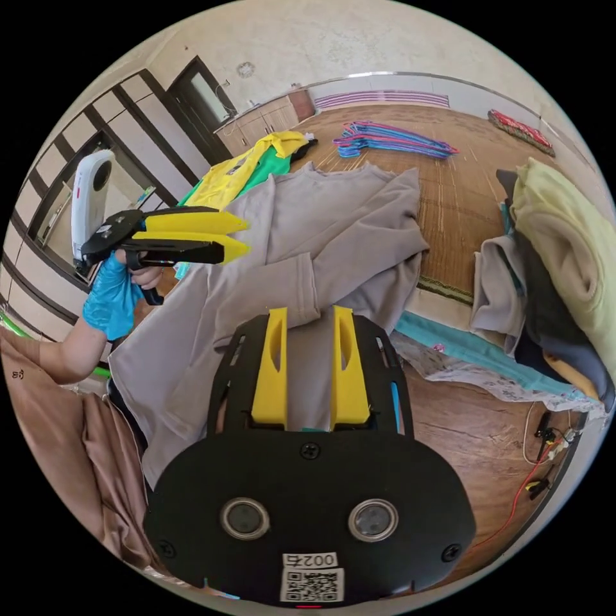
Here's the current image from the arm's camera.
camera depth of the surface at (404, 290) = 191 mm
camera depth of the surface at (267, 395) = 65 mm
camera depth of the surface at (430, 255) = 233 mm
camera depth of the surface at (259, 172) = 498 mm
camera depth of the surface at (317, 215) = 327 mm
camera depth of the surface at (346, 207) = 315 mm
